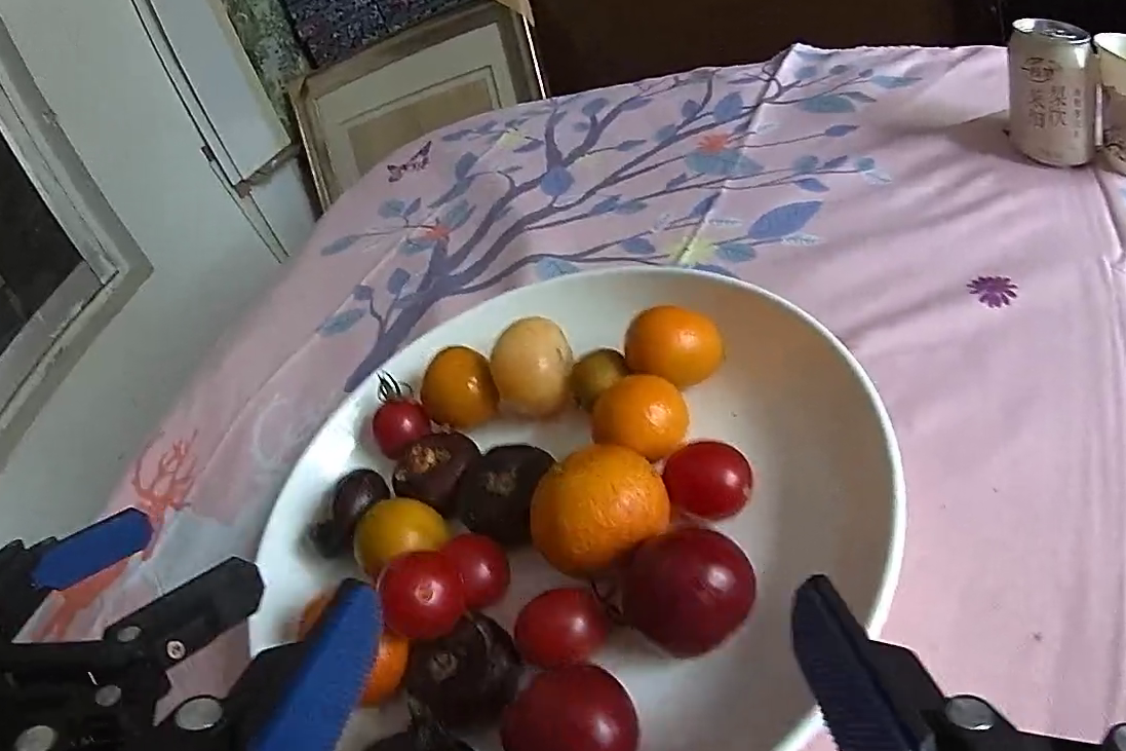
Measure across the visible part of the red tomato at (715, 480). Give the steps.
Physical span ≈ 3.0 cm
Edge pixels: (664, 480), (752, 480)
Span in pixels = 752 - 664 = 88 px
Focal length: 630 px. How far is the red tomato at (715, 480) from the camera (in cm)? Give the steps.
Depth = focal length × physical span / span in pixels = 630 × 3.0 / 88 = 21.5 cm
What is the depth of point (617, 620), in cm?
20.4
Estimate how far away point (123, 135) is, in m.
0.973
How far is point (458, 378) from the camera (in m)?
0.276
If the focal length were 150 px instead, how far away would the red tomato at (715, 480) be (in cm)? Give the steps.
Depth = focal length × physical span / span in pixels = 150 × 3.0 / 88 = 5.1 cm
